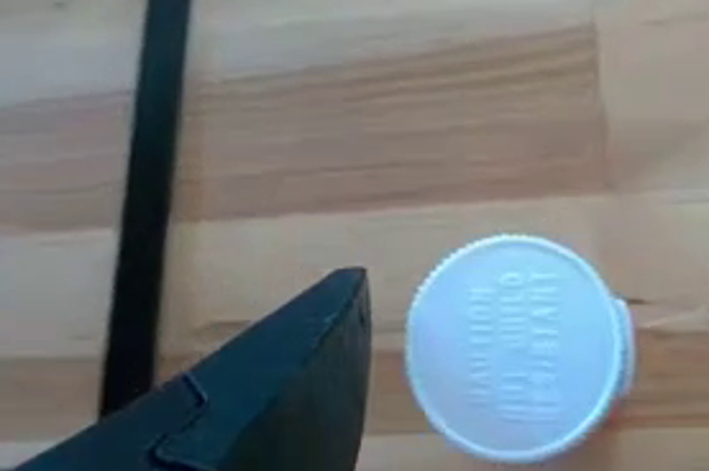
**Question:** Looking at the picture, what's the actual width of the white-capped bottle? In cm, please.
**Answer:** 2.7 cm.

